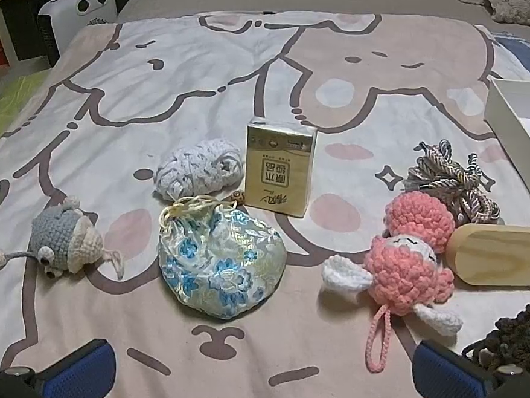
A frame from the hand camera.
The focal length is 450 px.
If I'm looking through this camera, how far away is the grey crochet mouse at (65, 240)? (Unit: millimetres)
Looks like 317 millimetres.

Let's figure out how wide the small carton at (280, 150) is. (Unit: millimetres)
53 millimetres wide.

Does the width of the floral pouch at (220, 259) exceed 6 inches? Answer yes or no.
No.

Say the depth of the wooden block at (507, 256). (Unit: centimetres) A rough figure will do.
That's 31 centimetres.

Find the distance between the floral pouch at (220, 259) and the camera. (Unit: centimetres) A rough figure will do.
About 31 centimetres from the camera.

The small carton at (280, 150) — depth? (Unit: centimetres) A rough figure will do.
The camera is 35 centimetres from the small carton at (280, 150).

